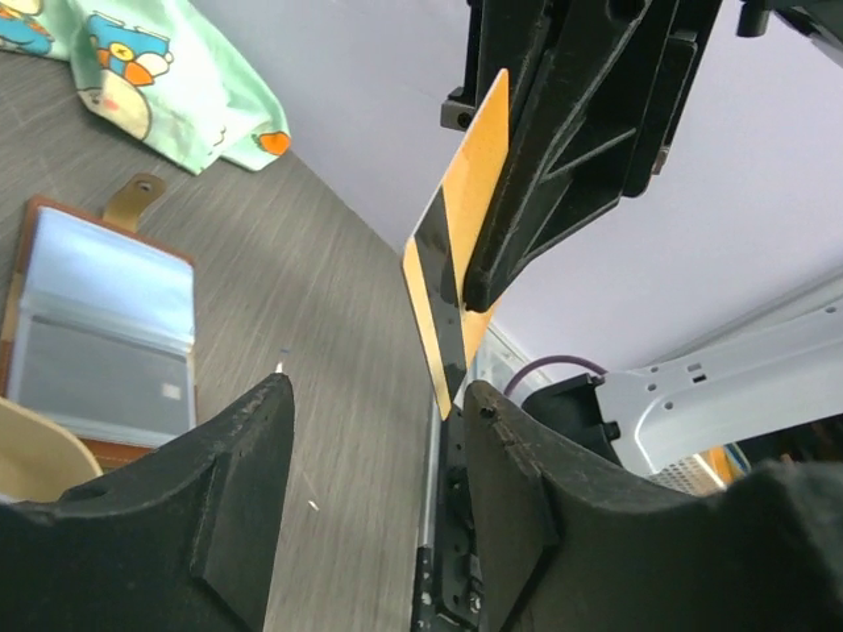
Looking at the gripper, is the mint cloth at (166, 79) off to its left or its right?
left
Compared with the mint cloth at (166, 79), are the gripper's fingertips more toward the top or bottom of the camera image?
bottom
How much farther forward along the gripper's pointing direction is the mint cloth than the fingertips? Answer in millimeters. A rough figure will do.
about 315 mm
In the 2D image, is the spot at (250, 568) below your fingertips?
yes
